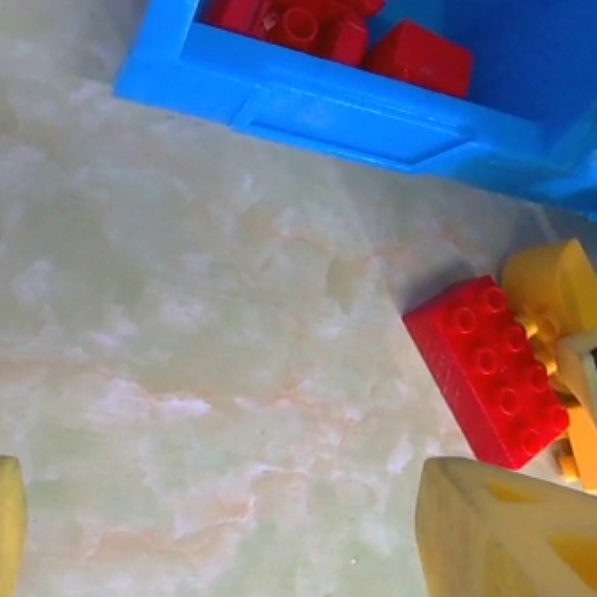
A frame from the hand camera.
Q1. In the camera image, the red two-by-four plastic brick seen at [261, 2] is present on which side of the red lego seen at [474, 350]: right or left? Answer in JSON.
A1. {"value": "left"}

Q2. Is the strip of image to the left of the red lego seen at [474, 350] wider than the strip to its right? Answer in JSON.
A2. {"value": "yes"}

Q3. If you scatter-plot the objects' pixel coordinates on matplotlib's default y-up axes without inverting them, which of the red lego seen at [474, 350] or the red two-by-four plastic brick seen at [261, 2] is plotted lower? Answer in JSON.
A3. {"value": "the red two-by-four plastic brick"}

